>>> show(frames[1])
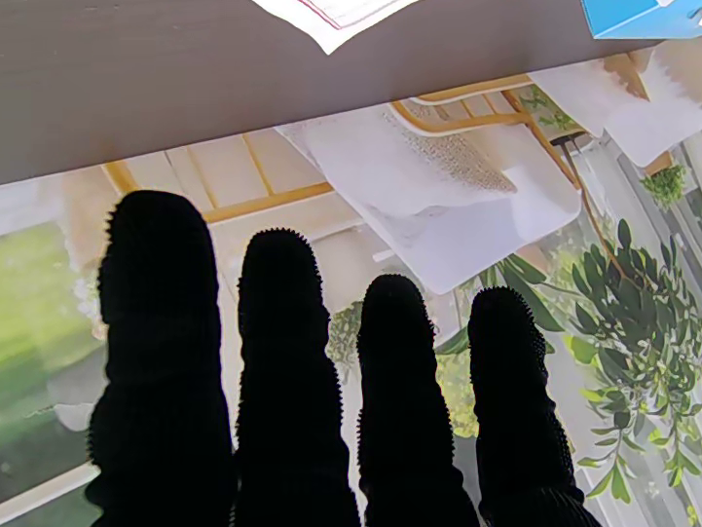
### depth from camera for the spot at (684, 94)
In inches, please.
Somewhere near 38.3 in.

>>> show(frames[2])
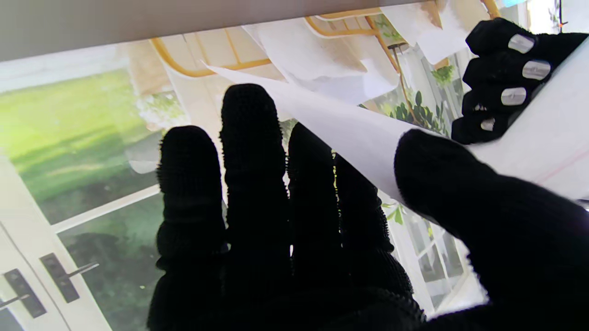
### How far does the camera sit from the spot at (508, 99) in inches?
Roughly 7.5 in from the viewpoint.

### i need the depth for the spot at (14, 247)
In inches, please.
12.4 in or so.

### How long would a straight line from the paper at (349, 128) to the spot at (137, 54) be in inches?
Somewhere around 15.9 in.

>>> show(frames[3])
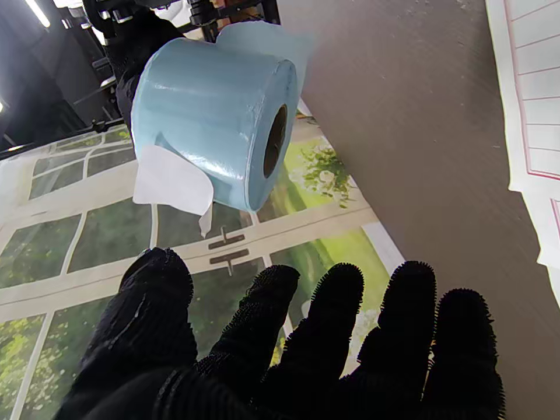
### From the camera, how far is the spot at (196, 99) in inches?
About 5.9 in from the camera.

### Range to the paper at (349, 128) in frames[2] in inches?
The paper at (349, 128) in frames[2] sits about 4.1 in away.

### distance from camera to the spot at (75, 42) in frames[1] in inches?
Roughly 9.4 in from the viewpoint.

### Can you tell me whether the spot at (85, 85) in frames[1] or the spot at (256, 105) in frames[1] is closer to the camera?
Going with the spot at (85, 85) in frames[1].

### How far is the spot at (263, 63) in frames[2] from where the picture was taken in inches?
Around 18.5 in.

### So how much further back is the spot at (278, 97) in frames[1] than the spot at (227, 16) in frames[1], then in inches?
My estimate is 6.4 in.

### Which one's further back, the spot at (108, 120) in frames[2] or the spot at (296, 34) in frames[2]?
I'd go with the spot at (296, 34) in frames[2].

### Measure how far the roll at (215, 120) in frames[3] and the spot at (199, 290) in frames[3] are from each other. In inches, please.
Looks like 16.5 in.

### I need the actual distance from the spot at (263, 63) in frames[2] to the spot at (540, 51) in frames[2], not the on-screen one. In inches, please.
~15.4 in

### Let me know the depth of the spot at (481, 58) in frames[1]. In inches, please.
The spot at (481, 58) in frames[1] sits about 21.7 in away.

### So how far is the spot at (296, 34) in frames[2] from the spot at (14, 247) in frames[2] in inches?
I get 21.7 in.

